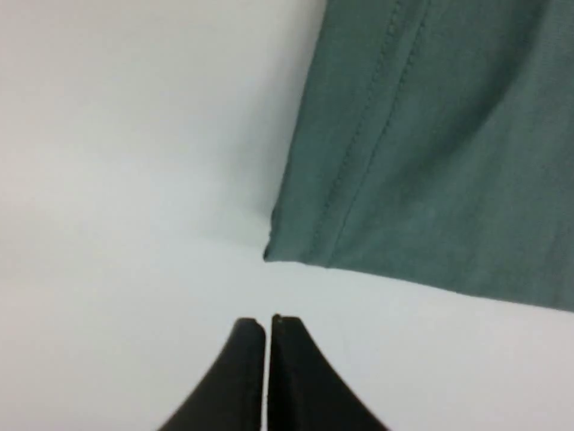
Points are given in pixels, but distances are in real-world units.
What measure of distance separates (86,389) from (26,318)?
36mm

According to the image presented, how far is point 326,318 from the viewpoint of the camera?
171 millimetres

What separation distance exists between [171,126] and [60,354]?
0.099 m

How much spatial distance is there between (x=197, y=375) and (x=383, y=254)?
0.080 meters

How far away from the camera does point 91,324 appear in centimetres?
17.9

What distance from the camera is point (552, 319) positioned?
16.6 centimetres

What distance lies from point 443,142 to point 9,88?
113mm

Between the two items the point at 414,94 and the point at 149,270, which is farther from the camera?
the point at 149,270

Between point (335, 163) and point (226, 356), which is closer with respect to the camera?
point (226, 356)

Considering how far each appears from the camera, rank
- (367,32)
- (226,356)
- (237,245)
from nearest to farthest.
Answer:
(226,356) < (367,32) < (237,245)

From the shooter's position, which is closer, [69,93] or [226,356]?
[226,356]

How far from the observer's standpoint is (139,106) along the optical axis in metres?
0.140

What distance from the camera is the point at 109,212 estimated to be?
0.156 m

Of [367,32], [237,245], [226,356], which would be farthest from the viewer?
[237,245]

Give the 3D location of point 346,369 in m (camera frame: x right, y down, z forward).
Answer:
(0.020, 0.051, 0.181)

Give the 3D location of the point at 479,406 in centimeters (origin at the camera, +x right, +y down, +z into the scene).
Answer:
(6.4, 6.4, 18.5)

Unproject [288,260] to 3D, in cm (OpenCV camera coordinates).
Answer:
(0.0, 1.3, 15.9)

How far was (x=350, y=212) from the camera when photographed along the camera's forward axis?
0.490 ft

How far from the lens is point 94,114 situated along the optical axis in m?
0.142

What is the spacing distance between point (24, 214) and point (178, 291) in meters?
0.052

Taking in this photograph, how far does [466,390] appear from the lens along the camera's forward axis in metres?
0.182

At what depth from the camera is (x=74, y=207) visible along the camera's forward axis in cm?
15.6

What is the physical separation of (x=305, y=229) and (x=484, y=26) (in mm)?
67
